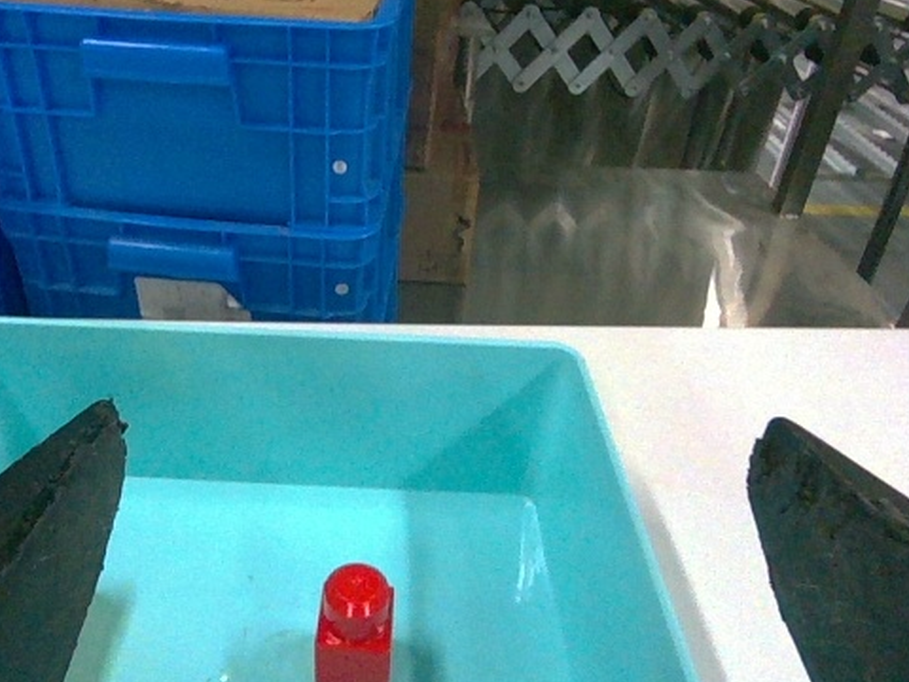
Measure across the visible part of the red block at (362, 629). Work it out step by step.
Real span ≈ 2.9 cm
Edge pixels: (317, 629), (391, 629)
Apparent span = 391 − 317 = 74 px
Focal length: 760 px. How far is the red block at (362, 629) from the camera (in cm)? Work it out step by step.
Depth = focal length × real span ÷ apparent span = 760 × 2.9 ÷ 74 = 29.8 cm
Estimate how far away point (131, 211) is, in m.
0.591
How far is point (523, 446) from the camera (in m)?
0.392
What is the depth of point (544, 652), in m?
0.334
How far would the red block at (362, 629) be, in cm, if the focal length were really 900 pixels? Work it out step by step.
Depth = focal length × real span ÷ apparent span = 900 × 2.9 ÷ 74 = 35.3 cm
